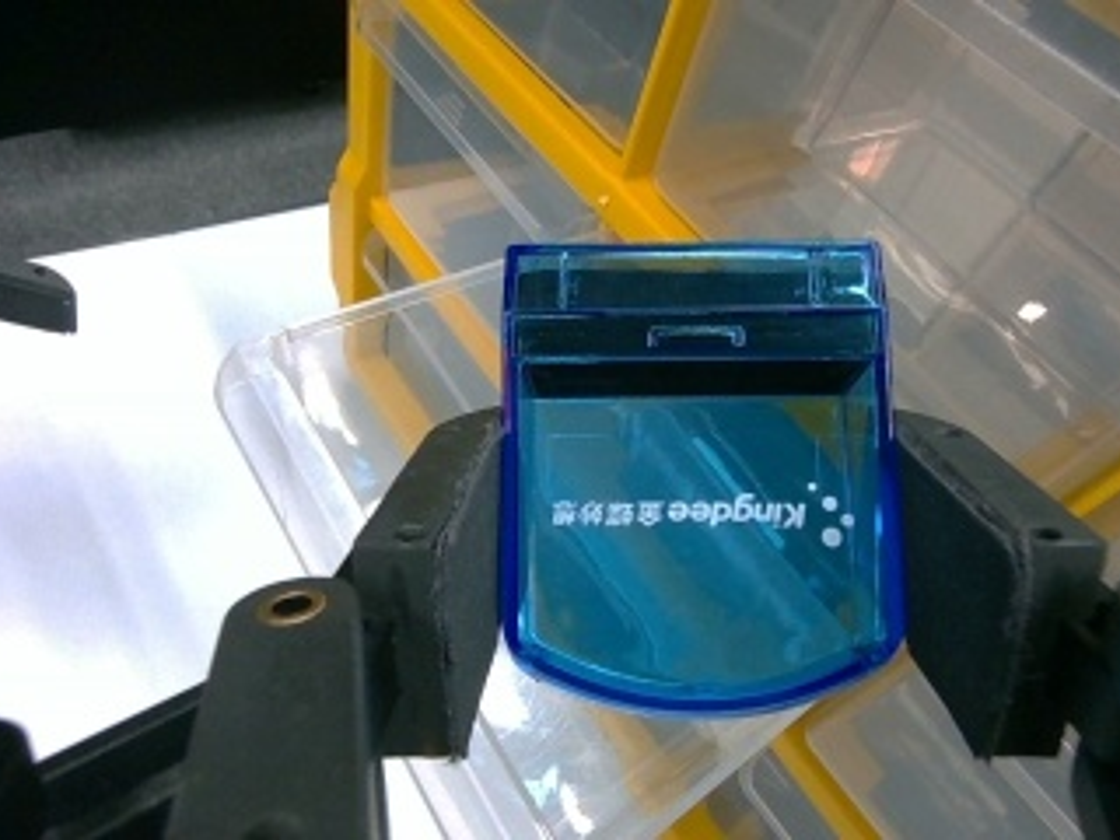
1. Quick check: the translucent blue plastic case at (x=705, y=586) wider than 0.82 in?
yes
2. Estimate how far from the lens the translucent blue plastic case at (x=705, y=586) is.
Roughly 8.4 cm from the viewpoint.
